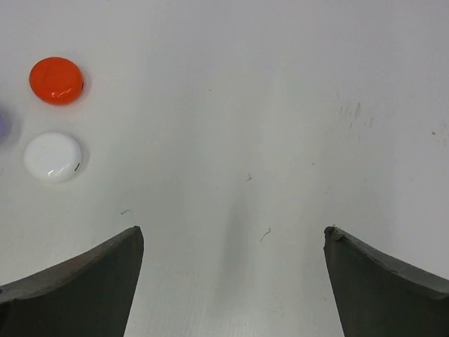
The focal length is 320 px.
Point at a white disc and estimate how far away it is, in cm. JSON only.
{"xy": [52, 159], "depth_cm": 28.6}
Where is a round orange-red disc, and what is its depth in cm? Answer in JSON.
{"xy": [56, 78], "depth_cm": 30.7}
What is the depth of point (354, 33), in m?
0.391
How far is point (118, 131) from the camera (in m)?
0.321
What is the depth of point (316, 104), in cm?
35.8
